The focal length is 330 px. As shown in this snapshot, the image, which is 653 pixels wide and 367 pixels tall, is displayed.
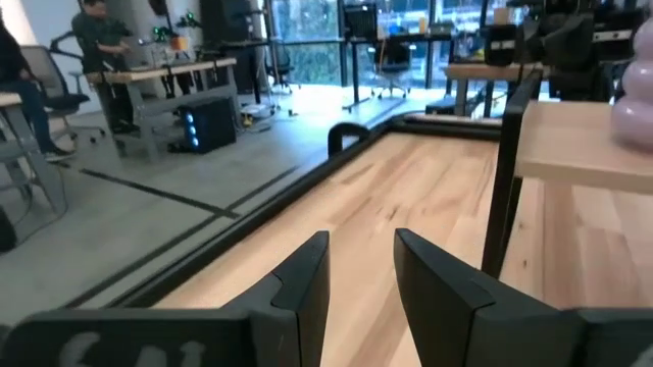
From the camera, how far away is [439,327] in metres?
0.072

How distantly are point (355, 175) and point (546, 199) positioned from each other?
28.5 cm

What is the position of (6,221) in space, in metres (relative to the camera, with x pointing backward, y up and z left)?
(-2.007, -0.213, 1.982)

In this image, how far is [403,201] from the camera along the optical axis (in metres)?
0.480

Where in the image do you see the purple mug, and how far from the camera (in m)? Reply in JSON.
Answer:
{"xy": [636, 97], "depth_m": 0.207}

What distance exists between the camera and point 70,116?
4.037 m

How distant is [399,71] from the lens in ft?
14.058

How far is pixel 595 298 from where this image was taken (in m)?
0.293

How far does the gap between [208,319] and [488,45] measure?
615 mm

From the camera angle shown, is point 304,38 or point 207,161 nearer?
point 207,161

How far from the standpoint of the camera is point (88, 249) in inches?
74.63

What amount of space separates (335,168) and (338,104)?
423.6cm

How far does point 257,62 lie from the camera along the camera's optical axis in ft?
14.063

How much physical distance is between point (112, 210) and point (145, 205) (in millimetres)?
215

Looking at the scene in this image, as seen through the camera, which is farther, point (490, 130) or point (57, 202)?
point (57, 202)

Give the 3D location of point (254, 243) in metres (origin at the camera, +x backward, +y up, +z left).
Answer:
(-0.408, -0.069, 0.093)

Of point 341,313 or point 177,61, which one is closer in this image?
point 341,313

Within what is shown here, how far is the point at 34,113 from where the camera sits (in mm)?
2208
